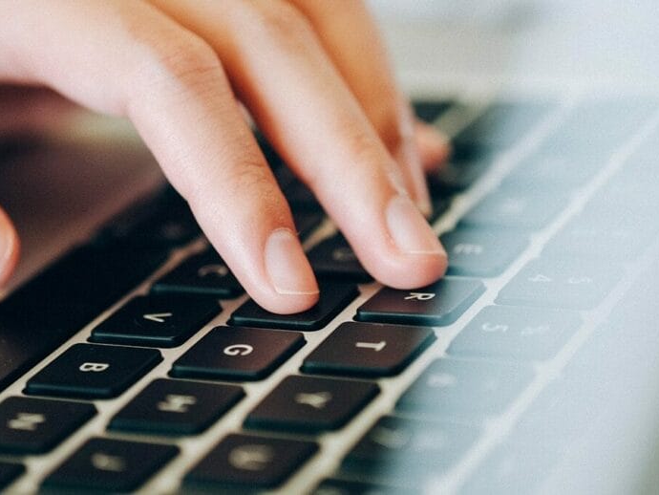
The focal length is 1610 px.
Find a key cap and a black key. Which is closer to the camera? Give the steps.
Key cap: pixel (408, 450), depth: about 20.2 cm
Black key: pixel (368, 350), depth: about 22.6 cm
Compare the depths: 20.2 < 22.6
Answer: key cap
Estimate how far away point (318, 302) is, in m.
0.246
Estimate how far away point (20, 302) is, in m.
0.262
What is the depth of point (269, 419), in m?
0.210
